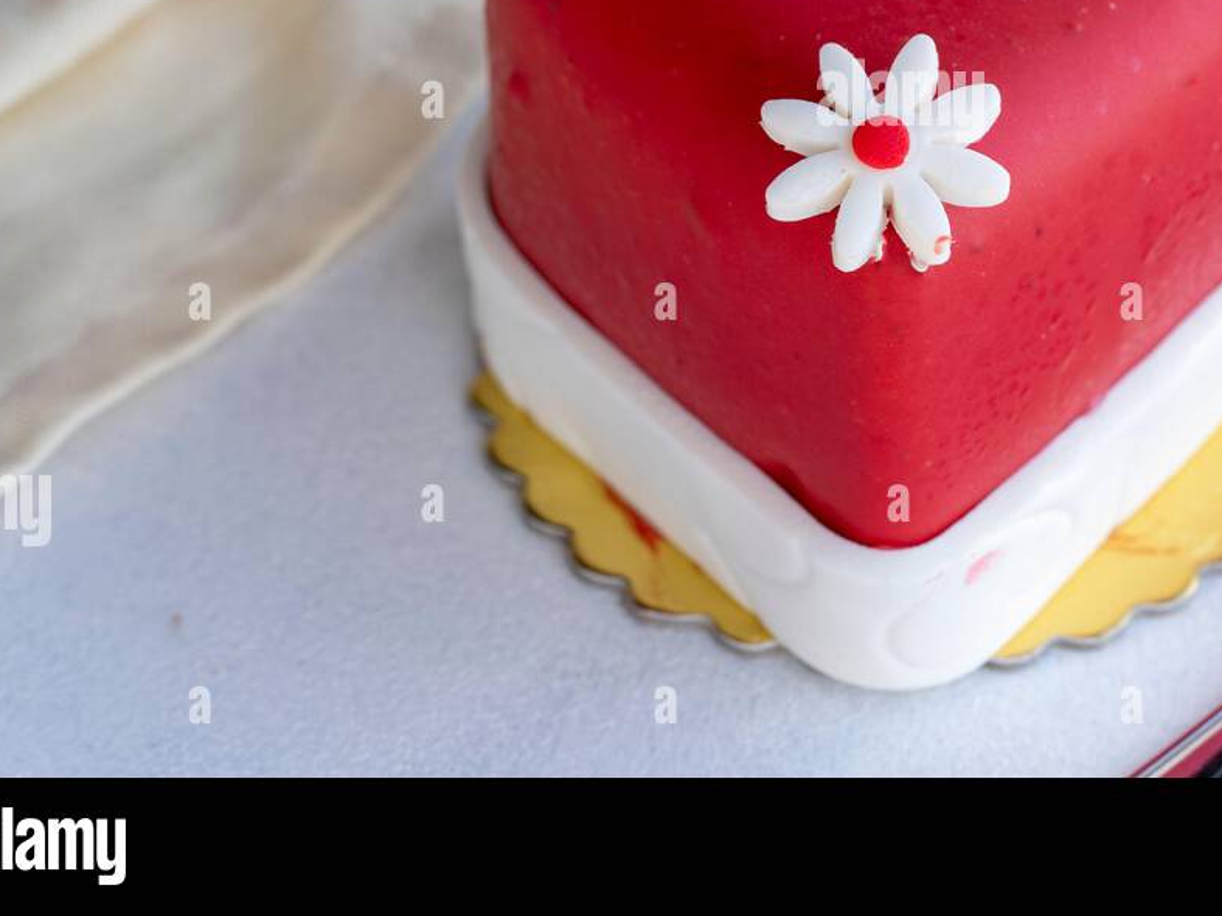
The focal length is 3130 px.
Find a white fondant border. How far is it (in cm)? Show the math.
Position in the image: (865, 581)
Endpoints: (519, 405), (1191, 454)
Size in the image = sqrt((1191 - 519)**2 + (454 - 405)**2) = 674 px
Physical size ~ 7.5 cm
Depth = focal length * physical size / size in the image = 3130 * 7.5 / 674 = 34.8 cm
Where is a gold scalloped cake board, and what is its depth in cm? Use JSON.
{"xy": [1073, 615], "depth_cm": 35.5}
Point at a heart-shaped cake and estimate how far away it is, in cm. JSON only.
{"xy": [907, 81], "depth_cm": 31.0}
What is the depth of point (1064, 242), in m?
0.328
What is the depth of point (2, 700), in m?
0.347
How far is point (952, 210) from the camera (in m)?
0.314
